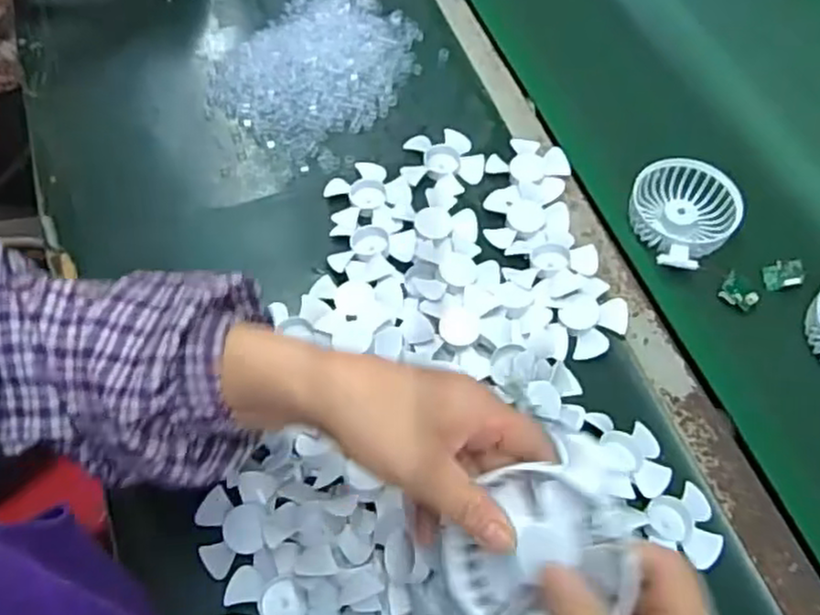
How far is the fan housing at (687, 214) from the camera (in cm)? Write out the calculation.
Edge pixels: (627, 214), (744, 214)
Real size ~ 9.8 cm
Size in the image = 744 - 627 = 117 px
Focal length ~ 710 px
Distance = focal length * real size / size in the image = 710 * 9.8 / 117 = 59.5 cm
